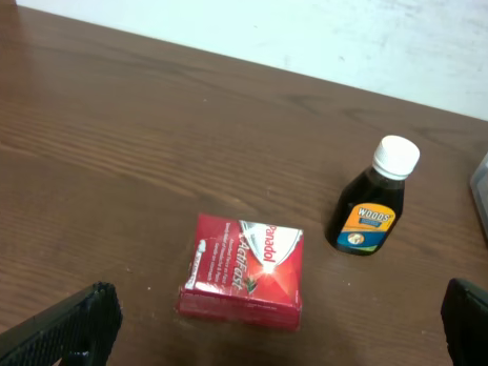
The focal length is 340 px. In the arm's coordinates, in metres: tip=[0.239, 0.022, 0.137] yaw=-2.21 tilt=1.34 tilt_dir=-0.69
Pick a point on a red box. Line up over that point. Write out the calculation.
Red box: pixel (241, 287)
Where the gripper would land: below the picture
Gap right in the picture ~ 0.004 m
Gap up in the picture ~ 0.079 m
Picture right, in the arm's axes = (cos(yaw), sin(yaw)) = (cos(-2.21), sin(-2.21)) = (-0.597, -0.803)
Picture up, in the arm's axes = (-sin(yaw), cos(yaw)) = (0.803, -0.597)
Move = gap right * picture right + gap up * picture up = 0.004 * (-0.597, -0.803) + 0.079 * (0.803, -0.597) = (0.061, -0.050) m
New position = tip + move = (0.239, 0.022) + (0.061, -0.050) = (0.300, -0.028) m
Distance to move = sqrt(0.061**2 + (-0.050)**2) = 0.079 m
Lined up before moving (within 0.02 m)? 0.079 >= 0.02, so no
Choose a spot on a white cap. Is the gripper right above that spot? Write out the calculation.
White cap: pixel (398, 151)
Where the gripper would land: below the picture
Gap right in the picture ~ 0.102 m
Gap up in the picture ~ 0.154 m
Picture right, in the arm's axes = (cos(yaw), sin(yaw)) = (cos(-2.21), sin(-2.21)) = (-0.597, -0.803)
Picture up, in the arm's axes = (-sin(yaw), cos(yaw)) = (0.803, -0.597)
Move = gap right * picture right + gap up * picture up = 0.102 * (-0.597, -0.803) + 0.154 * (0.803, -0.597) = (0.063, -0.174) m
New position = tip + move = (0.239, 0.022) + (0.063, -0.174) = (0.302, -0.152) m
Distance to move = sqrt(0.063**2 + (-0.174)**2) = 0.185 m
Lined up (within 0.02 m)? 0.185 >= 0.02, so no
